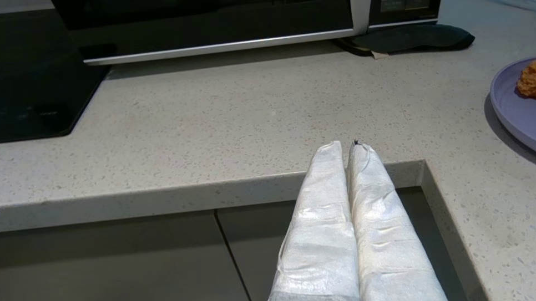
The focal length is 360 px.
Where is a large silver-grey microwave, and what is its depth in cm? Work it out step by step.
Position in the image: (202, 12)
Opposite edges: (61, 19), (436, 19)
Size in the image = 436 - 61 = 375 px
Real size ≈ 48.4 cm
Distance from the camera = focal length × real size / size in the image = 360 × 48.4 / 375 = 46.5 cm
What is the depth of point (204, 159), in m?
0.370
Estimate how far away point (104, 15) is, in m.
0.439
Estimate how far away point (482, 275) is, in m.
0.264
